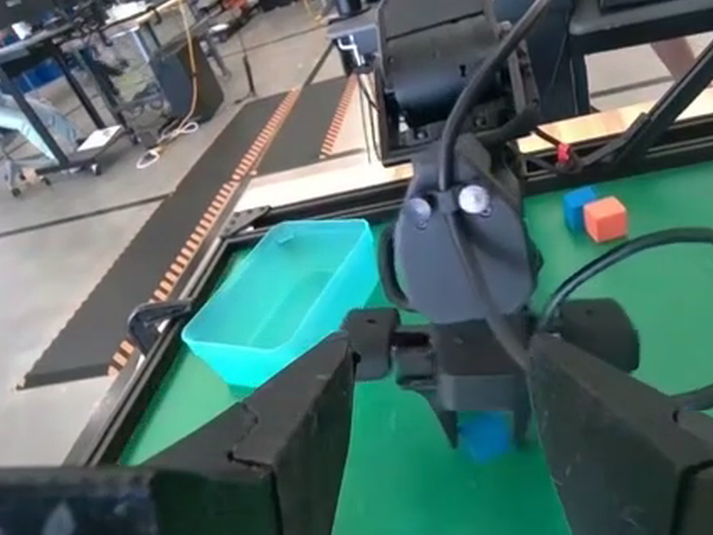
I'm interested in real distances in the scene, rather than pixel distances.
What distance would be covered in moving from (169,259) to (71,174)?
2.072 m

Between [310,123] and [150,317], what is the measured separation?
2.945 meters

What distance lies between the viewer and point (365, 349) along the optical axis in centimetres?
34.1

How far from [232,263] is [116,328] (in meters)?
1.800

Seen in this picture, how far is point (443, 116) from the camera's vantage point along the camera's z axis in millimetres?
282

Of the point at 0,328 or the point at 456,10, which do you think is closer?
the point at 456,10

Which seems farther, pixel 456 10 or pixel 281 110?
pixel 281 110

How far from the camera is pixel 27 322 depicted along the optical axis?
2.606 m

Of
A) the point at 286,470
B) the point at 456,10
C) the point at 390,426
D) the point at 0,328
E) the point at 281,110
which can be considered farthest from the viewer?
the point at 281,110

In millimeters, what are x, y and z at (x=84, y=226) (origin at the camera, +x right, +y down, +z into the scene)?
(-1582, -242, 3281)

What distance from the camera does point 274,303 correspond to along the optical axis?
602 millimetres

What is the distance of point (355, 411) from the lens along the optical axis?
45.2 cm

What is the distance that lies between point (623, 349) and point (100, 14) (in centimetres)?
443.1

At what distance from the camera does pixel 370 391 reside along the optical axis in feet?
1.515

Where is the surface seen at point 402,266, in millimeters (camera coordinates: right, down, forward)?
(21, 0, 239)

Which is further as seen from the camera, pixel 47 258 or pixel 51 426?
pixel 47 258

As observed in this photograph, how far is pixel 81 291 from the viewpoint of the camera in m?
2.652

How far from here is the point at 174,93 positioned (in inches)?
158.42

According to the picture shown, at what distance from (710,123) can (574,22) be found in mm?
359

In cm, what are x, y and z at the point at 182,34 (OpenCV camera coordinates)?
(-129.1, -173.9, 411.5)

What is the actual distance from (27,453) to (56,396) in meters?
0.242

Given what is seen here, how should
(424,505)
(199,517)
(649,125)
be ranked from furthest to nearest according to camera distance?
(649,125) > (424,505) > (199,517)

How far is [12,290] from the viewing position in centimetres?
292.2
